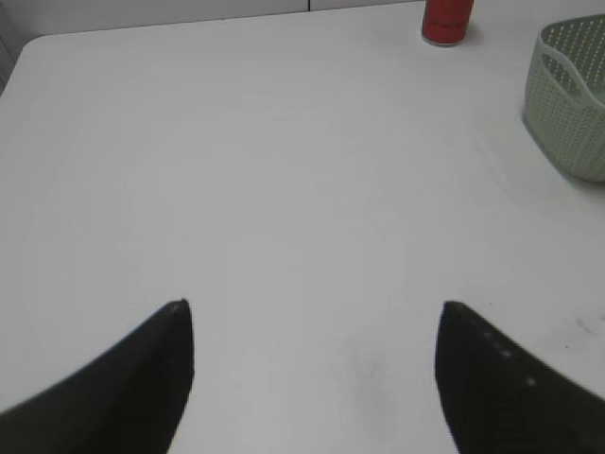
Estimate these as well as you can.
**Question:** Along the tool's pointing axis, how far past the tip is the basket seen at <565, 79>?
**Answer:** About 13.4 inches

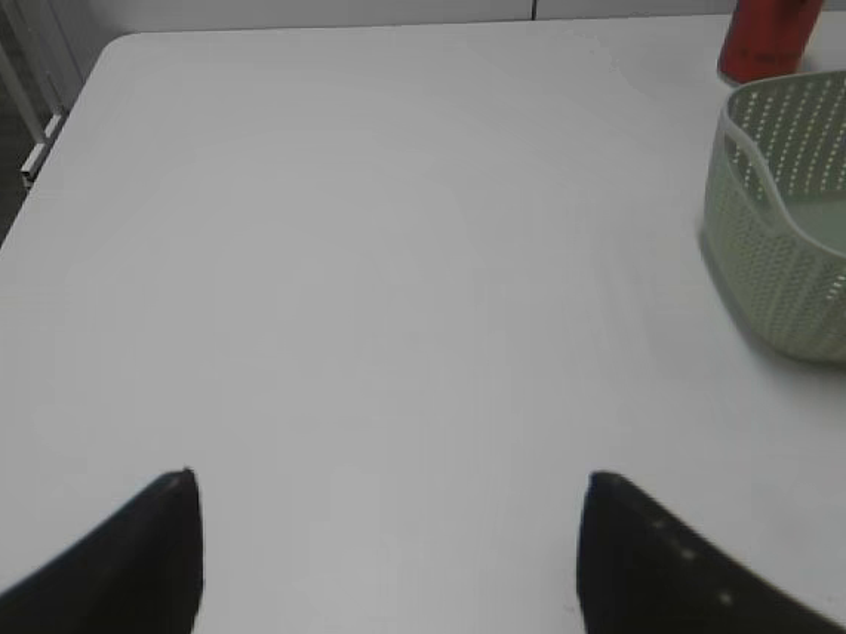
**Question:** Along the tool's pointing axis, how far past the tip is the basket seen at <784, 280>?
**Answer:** About 10.1 inches

